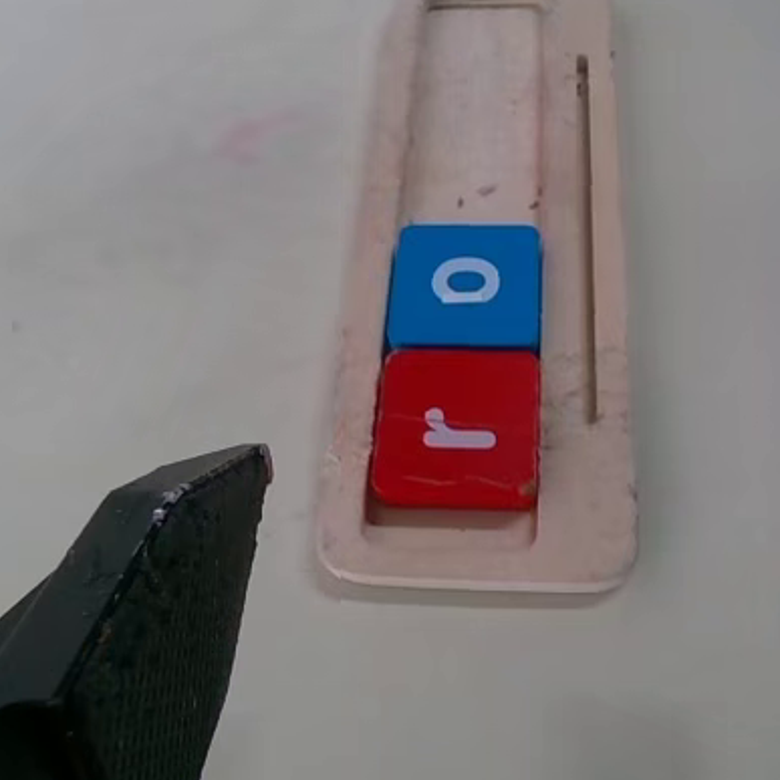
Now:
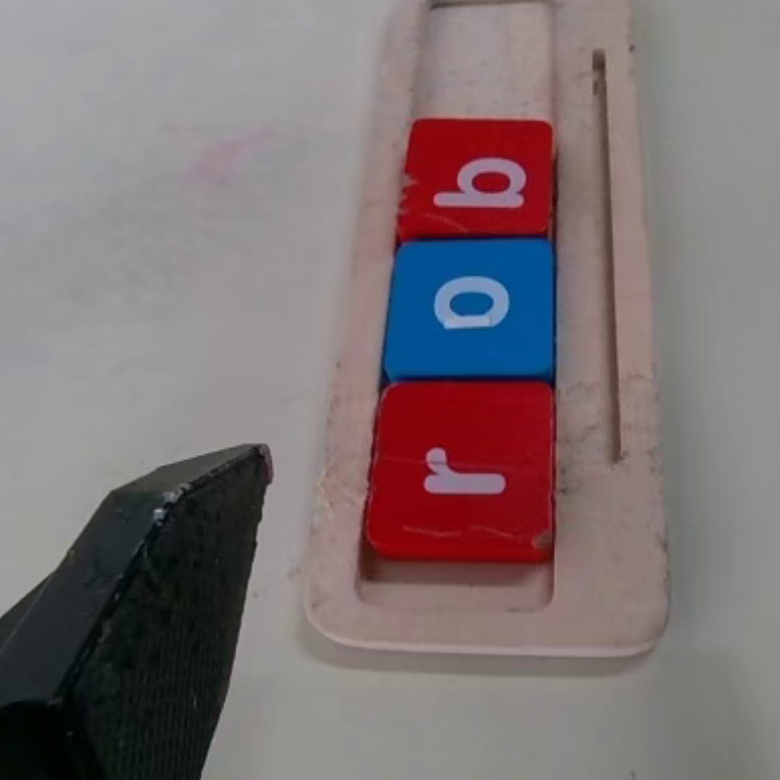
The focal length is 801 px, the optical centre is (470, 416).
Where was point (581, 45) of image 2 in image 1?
[566, 50]
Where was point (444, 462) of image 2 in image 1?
[441, 420]
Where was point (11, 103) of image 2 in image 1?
[32, 87]
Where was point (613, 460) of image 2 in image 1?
[590, 421]
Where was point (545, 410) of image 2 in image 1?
[530, 376]
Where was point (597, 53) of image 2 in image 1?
[581, 58]
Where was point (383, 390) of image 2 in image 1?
[386, 356]
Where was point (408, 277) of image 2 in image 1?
[408, 256]
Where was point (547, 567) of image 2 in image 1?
[531, 513]
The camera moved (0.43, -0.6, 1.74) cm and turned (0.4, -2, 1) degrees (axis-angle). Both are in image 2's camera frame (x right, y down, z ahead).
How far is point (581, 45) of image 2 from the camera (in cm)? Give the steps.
In image 1: (566, 50)
Lens distortion: small
Without the rotation = (566, 50) rotated by (-0.4, 2, -1) degrees = (588, 53)
Shift in y = 53 - 45 = 8 px, too small to triangulate
Depth ~ 19.4 cm
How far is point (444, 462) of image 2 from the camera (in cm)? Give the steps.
In image 1: (441, 420)
Lens distortion: small
Without the rotation = (441, 420) rotated by (-0.4, 2, -1) degrees = (469, 426)
Shift in y = 426 - 462 = -36 px
Pixels from centre = 426 - 416 = 10 px
Depth = (focal length * move down - pixels from centre * move ahead) / shift = (801 * (-0.6) - 10 * 1.74) / (-36) = (-480.6 - 17.4) / (-36) = -498 / (-36) = 13.8 cm
